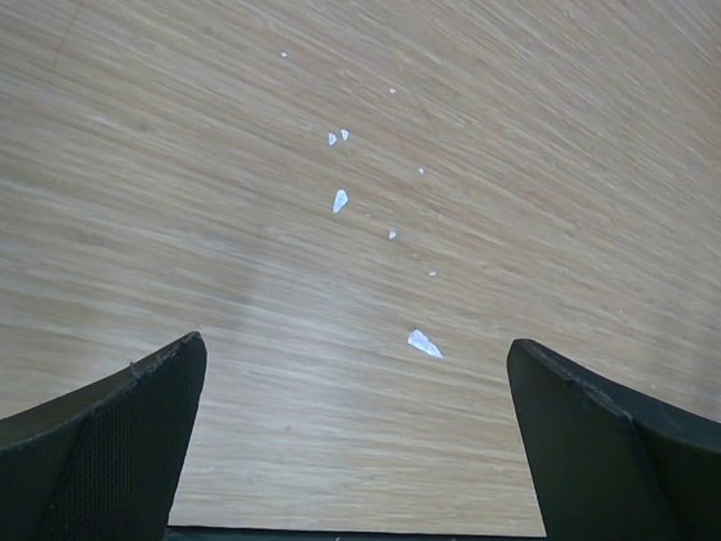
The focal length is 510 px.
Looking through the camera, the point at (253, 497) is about 0.325 metres away.
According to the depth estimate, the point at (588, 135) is 0.463 metres from the camera.
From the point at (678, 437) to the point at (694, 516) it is 0.011 metres.
